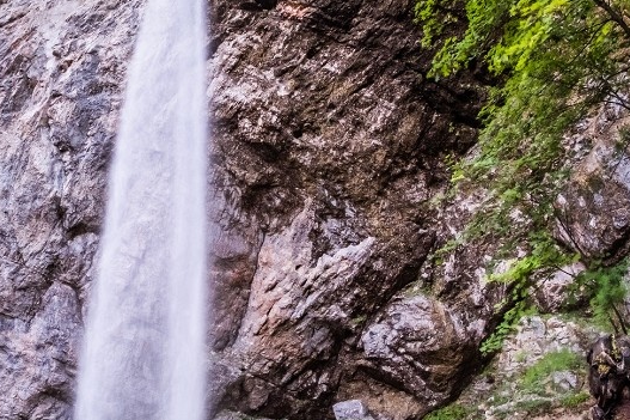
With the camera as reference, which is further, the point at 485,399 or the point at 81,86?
the point at 81,86

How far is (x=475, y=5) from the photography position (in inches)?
367

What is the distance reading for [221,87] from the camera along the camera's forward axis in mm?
19783

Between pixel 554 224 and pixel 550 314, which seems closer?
pixel 554 224

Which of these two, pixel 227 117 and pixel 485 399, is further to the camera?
pixel 227 117

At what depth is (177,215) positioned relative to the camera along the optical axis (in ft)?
63.1

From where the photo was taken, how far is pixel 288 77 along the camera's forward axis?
772 inches

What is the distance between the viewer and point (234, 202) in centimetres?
1963

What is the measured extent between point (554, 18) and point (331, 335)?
1117cm

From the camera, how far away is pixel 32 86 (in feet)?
68.5

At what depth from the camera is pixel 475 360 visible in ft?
57.8

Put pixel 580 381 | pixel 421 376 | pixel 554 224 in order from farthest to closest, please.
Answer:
pixel 421 376
pixel 580 381
pixel 554 224

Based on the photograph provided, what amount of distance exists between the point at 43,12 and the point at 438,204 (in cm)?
1319

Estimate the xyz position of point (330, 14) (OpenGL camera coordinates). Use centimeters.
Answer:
(21, 482, -1958)

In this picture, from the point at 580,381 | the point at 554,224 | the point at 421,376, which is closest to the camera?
the point at 554,224

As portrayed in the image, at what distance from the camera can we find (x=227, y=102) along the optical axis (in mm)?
19661

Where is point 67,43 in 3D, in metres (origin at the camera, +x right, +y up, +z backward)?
(-7.33, 4.94, -21.18)

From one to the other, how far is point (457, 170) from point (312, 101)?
32.2 ft

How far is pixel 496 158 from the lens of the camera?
10.1 meters

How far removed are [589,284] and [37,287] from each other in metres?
14.3

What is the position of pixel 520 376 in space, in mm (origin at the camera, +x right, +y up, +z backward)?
(4182, -3571, -16375)

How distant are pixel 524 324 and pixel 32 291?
12.4 m

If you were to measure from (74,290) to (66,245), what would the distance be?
128 centimetres
